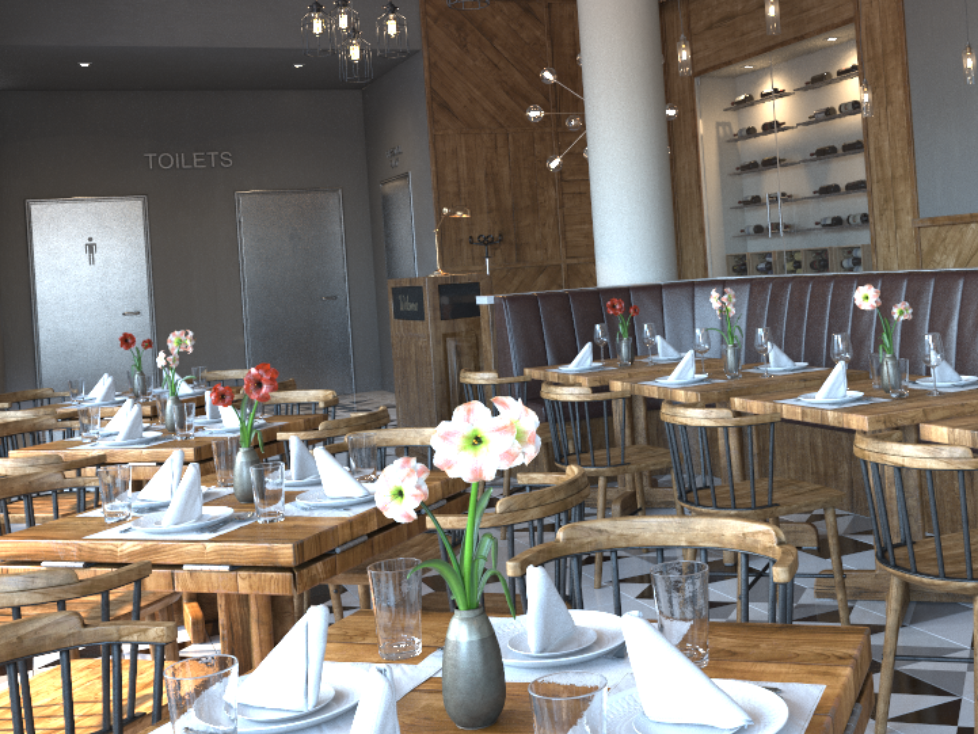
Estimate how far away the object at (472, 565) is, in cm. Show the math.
Opposite edges: (502, 397), (458, 727)
Actual size ≈ 40.3 cm
Size in pixels = √((502 - 458)² + (727 - 397)²) = 333 px
Focal length ≈ 1200 px
Depth = focal length × actual size / size in pixels = 1200 × 40.3 / 333 = 145.2 cm
